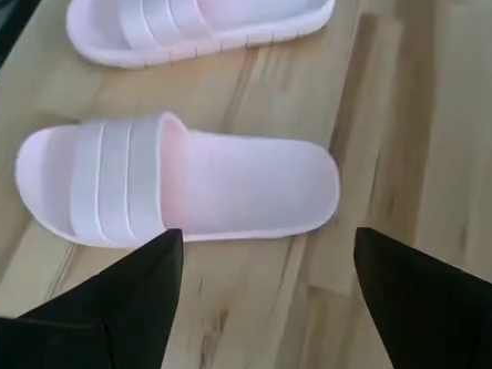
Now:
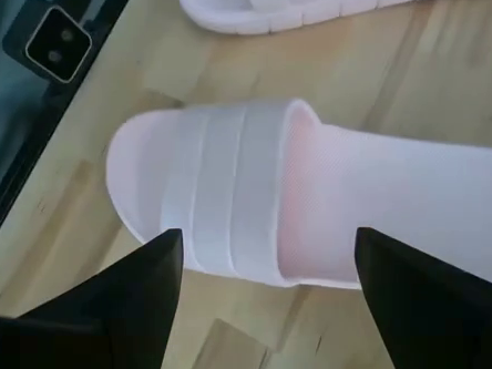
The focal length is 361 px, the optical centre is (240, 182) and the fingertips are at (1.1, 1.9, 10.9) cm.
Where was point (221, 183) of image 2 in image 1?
[118, 177]
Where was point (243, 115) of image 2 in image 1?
[130, 126]
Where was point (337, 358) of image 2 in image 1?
[212, 296]
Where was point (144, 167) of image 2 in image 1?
[51, 171]
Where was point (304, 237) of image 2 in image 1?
[182, 210]
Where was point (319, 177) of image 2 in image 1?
[189, 167]
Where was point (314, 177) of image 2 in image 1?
[185, 168]
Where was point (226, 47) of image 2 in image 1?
[111, 77]
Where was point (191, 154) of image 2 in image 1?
[92, 157]
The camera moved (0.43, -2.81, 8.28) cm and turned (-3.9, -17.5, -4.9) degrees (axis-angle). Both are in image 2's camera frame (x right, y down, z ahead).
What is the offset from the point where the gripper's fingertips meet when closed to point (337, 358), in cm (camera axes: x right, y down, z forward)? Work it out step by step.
In image 1: (212, 296)
Lens distortion: small
Without the rotation = (212, 296) rotated by (3.9, 17.5, 4.9) degrees = (314, 273)
Disparity in y = 273 - 358 = -85 px
Pixels from centre = 273 - 182 = 91 px
Depth = (focal length * move down - pixels from centre * move ahead) / disparity = (361 * (-2.81) - 91 * 8.28) / (-85) = (-1014.41 - 753.48) / (-85) = -1767.89 / (-85) = 20.8 cm
Right of the camera = (x - centre x) * depth / focal length = (337 - 240) * 20.8 / 361 = 5.6 cm
Down from the camera = (y - centre y) * depth / focal length = (358 - 182) * 20.8 / 361 = 10.1 cm
From the fingertips = (right, down, depth) - fingertips = (5.6, 10.1, 20.8) - (1.1, 1.9, 10.9) = (4.5, 8.2, 9.9) cm
If I closed now, would that point be between the fingertips? no
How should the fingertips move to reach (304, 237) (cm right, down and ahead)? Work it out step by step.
In image 1: (182, 210)
Lens distortion: small
Without the rotation = (182, 210) rotated by (3.9, 17.5, 4.9) degrees = (292, 185)
Disparity in y = 185 - 237 = -52 px
Pixels from centre = 185 - 182 = 3 px
Depth = (focal length * move down - pixels from centre * move ahead) / disparity = (361 * (-2.81) - 3 * 8.28) / (-52) = (-1014.41 - 24.84) / (-52) = -1039.25 / (-52) = 20.0 cm
Right of the camera = (x - centre x) * depth / focal length = (304 - 240) * 20.0 / 361 = 3.5 cm
Down from the camera = (y - centre y) * depth / focal length = (237 - 182) * 20.0 / 361 = 3.0 cm
From the fingertips = (right, down, depth) - fingertips = (3.5, 3.0, 20.0) - (1.1, 1.9, 10.9) = (2.4, 1.1, 9.1) cm
If I closed now, would that point be between the fingertips? no
